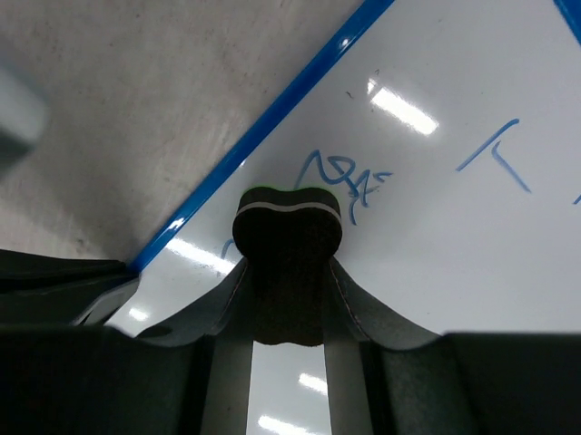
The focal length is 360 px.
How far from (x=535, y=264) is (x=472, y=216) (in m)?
0.041

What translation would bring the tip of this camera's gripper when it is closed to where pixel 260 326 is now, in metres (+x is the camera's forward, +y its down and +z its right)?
(0.002, 0.027, -0.012)

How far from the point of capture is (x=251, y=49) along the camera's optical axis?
0.118 meters

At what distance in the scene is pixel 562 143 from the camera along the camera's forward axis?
127 millimetres

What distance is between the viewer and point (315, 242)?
0.445ft

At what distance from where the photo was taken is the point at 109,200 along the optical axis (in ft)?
0.501

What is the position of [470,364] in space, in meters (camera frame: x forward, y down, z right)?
(0.032, 0.013, 0.016)

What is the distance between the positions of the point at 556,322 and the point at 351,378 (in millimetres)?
159

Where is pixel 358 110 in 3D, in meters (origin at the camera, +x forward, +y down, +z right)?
(0.125, -0.040, 0.024)

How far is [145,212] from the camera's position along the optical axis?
155mm

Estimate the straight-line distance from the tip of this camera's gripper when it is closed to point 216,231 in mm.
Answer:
35

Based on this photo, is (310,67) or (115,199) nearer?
(310,67)

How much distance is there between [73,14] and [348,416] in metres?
0.143

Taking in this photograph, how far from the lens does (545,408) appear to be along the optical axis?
0.030 metres

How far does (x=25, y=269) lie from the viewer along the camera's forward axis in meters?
0.108

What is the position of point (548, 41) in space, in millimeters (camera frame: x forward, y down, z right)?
(110, -57, 81)

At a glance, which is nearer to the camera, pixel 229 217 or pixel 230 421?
pixel 230 421

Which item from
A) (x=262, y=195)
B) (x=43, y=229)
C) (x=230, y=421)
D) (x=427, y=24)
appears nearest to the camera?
(x=230, y=421)

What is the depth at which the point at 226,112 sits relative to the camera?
0.427ft

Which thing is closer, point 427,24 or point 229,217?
point 427,24

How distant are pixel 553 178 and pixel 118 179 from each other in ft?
0.567

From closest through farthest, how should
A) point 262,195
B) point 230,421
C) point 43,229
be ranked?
point 230,421, point 262,195, point 43,229

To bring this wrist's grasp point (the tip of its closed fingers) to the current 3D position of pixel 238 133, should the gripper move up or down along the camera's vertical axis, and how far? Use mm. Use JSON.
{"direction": "up", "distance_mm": 51}

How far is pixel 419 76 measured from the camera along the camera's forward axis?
11.8 centimetres

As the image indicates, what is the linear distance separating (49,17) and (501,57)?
5.84 inches

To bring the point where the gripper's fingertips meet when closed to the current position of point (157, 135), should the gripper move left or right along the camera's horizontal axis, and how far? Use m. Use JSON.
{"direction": "left", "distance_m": 0.050}
